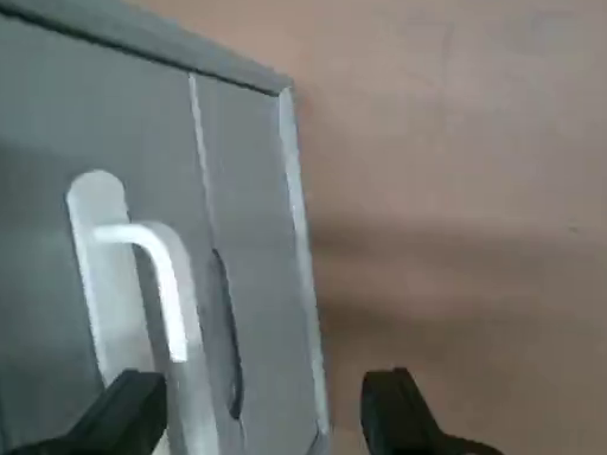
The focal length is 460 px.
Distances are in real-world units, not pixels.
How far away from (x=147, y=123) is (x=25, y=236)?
8.9 cm

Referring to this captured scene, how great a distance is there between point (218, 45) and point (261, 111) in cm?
8.6

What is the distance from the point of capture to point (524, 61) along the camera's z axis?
0.355 meters

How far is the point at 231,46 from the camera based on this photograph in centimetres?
41.8

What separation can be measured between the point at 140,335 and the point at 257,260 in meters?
0.149

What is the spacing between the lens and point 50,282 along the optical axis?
153 mm

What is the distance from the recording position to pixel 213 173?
0.276m

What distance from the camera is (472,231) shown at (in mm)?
386

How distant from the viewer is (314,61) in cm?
39.9

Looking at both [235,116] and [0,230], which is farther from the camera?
[235,116]

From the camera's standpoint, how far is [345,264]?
1.380 feet

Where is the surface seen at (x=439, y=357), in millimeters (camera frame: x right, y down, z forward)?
(122, 117, 410)

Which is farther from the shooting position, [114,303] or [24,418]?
[114,303]

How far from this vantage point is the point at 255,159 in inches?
13.39

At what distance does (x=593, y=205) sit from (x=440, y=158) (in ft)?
0.399

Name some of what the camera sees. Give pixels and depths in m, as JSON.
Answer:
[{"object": "pale bar handle", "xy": [172, 298], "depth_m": 0.169}]

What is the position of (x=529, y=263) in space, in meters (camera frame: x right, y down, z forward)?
(0.185, 0.030, 0.377)

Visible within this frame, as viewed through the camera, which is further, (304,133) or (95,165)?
(304,133)
